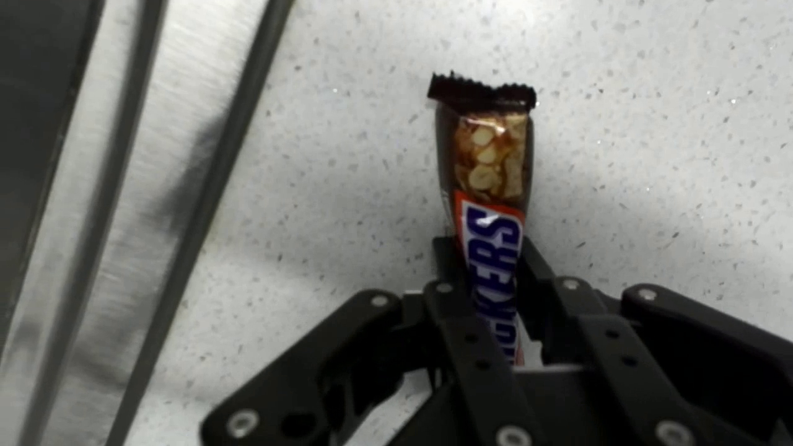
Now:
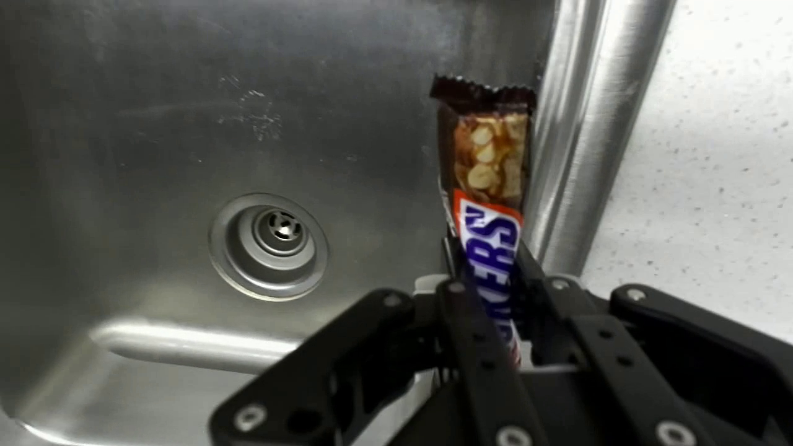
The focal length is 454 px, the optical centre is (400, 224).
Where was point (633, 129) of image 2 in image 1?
[229, 167]
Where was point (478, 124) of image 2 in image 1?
moved
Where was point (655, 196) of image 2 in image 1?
[260, 274]
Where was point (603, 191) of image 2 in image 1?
[184, 249]
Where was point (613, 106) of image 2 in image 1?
[197, 124]
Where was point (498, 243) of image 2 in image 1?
moved
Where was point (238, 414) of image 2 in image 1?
on the gripper
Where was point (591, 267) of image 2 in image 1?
[167, 359]
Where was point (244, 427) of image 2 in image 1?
on the gripper
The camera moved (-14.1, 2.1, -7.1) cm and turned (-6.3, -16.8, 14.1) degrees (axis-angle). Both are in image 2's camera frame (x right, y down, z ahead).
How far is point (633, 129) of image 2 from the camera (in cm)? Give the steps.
In image 1: (229, 167)
Lens distortion: small
With the camera's turn undone = (229, 167) rotated by (6.3, 16.8, -14.1) degrees = (353, 147)
Disparity in x = 353 − 633 = -280 px
Pixels from centre = 353 − 400 = -47 px
Depth = (focal length × move right − pixels from centre × move ahead) / disparity = (454 × (-14.1) − (-47) × (-7.1)) / (-280) = (-6401.4 − 333.7) / (-280) = -6735.1 / (-280) = 24.1 cm
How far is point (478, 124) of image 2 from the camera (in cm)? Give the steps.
In image 1: it moved, so can't triangulate
Estimated depth ≈ 13.6 cm
